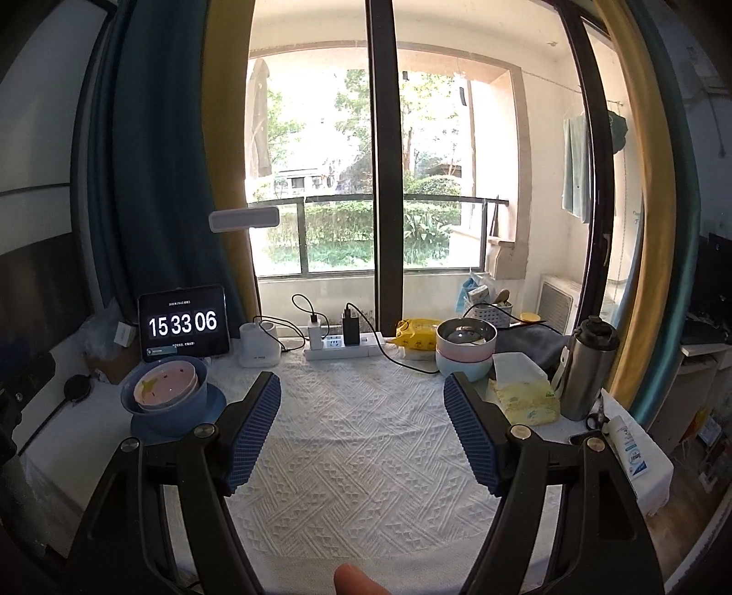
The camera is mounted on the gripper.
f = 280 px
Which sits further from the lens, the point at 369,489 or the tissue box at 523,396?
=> The tissue box at 523,396.
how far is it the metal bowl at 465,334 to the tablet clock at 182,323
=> Approx. 25.7 inches.
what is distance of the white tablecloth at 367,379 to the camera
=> Approx. 22.1 inches.
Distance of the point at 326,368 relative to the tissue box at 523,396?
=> Approx. 15.8 inches.
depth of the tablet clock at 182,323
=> Approx. 23.3 inches.
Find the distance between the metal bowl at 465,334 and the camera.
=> Approx. 21.2 inches.
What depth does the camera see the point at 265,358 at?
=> Approx. 24.4 inches.
